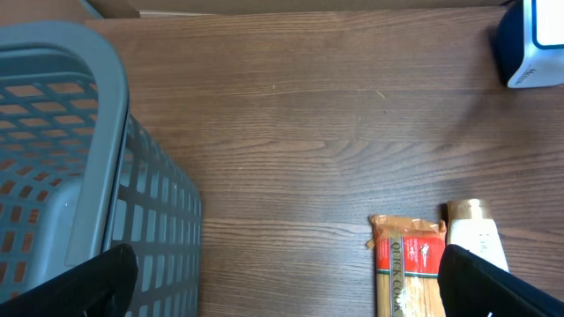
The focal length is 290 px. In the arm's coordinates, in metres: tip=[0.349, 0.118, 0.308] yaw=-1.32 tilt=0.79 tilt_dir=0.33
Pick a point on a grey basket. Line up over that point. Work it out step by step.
Grey basket: at (97, 192)
Where the gripper would land: (301, 259)
Gap right in the picture ≈ -0.101 m
Gap up in the picture ≈ 0.033 m
Picture right, in the arm's axes = (cos(yaw), sin(yaw)) = (cos(-1.32), sin(-1.32)) = (0.248, -0.969)
Picture up, in the arm's axes = (-sin(yaw), cos(yaw)) = (0.969, 0.248)
Move = gap right · picture right + gap up · picture up = -0.101 · (0.248, -0.969) + 0.033 · (0.969, 0.248) = (0.007, 0.106) m
Goal = tip + move = (0.349, 0.118) + (0.007, 0.106) = (0.356, 0.224) m
Length of the move = √(0.007² + 0.106²) = 0.106 m
Already lined up (within 0.02 m)? 0.106 ≥ 0.02, so no
